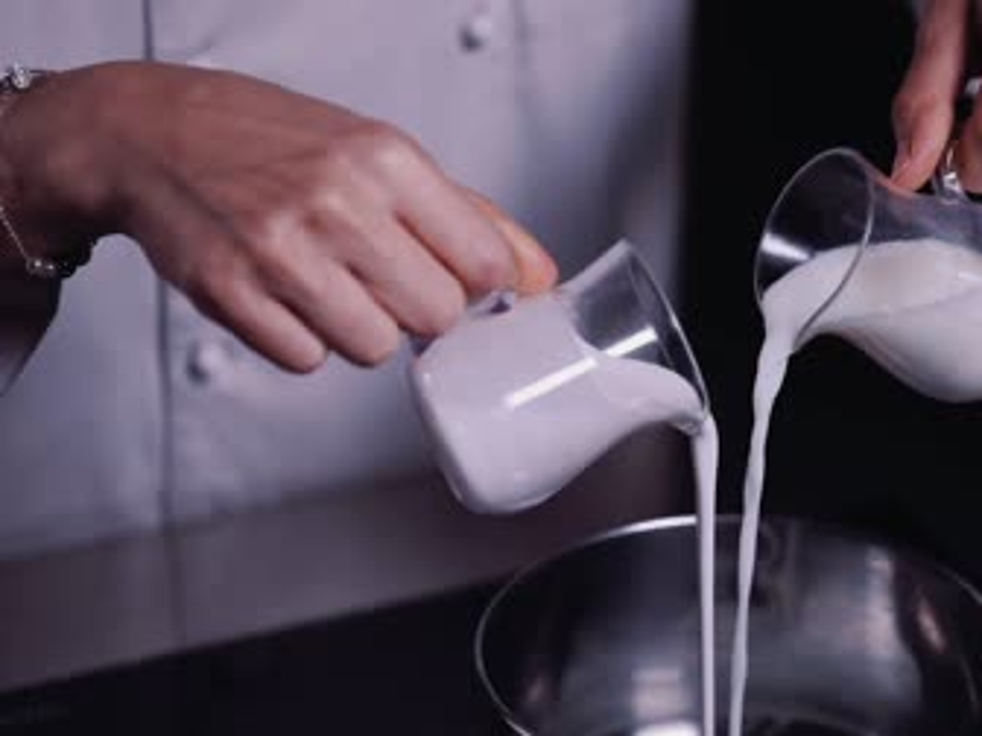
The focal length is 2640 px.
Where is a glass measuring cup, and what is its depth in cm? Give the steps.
Pixel: (553, 384)
Edges: (434, 448), (673, 316)
Size in the image = sqrt((673 - 434)^2 + (448 - 316)^2) = 273 px
Physical size ≈ 8.2 cm
Depth = focal length * physical size / size in the image = 2640 * 8.2 / 273 = 79.3 cm
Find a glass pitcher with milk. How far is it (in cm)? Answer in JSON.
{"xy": [907, 276], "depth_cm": 86.6}
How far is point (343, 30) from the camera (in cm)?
110.2
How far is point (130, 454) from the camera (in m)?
1.16
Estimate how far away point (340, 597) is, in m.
0.98
